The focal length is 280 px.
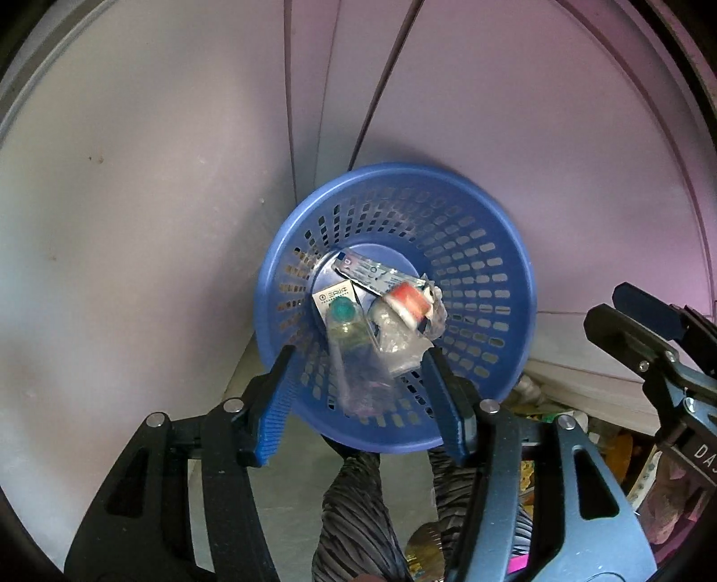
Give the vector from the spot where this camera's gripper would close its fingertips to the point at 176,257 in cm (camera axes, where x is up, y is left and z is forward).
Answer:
(5.1, 11.2, 1.3)

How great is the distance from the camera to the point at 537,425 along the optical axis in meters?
0.065

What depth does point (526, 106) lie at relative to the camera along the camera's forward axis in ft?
0.370

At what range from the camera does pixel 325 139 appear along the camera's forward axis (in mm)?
261

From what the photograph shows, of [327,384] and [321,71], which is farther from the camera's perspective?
[327,384]

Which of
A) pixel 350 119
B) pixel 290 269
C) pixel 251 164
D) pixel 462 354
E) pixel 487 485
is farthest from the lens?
pixel 462 354

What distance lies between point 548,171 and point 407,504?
3.478 ft

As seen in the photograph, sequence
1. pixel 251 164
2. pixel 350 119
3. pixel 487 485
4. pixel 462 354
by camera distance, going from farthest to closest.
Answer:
pixel 462 354, pixel 350 119, pixel 251 164, pixel 487 485

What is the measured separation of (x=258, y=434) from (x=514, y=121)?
19.9 cm

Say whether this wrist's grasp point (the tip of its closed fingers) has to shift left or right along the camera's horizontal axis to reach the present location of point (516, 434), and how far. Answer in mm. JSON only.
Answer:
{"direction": "right", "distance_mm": 45}

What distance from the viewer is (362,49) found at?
0.433 ft

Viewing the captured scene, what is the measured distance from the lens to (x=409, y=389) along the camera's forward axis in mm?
318

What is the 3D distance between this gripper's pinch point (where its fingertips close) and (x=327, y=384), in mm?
170

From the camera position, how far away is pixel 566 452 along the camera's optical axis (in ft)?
0.158

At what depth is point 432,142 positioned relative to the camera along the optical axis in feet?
0.632

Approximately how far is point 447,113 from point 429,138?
1.31 inches

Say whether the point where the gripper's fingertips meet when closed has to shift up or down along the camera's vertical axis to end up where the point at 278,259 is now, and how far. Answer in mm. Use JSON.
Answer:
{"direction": "up", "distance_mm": 54}

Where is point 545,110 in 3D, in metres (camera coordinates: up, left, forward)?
(0.098, -0.105, 0.106)

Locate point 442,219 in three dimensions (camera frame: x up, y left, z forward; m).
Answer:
(0.068, -0.087, 0.276)

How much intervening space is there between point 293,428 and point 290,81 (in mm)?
815

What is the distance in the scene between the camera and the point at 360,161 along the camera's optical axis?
0.273 metres

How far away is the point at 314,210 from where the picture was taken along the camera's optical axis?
0.732 feet

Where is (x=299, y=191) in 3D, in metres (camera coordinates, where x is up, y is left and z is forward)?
(0.111, 0.072, 0.313)

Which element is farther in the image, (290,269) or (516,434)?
(290,269)

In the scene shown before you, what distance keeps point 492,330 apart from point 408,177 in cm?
18.2

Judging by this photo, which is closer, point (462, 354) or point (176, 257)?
point (176, 257)

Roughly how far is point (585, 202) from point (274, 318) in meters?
0.267
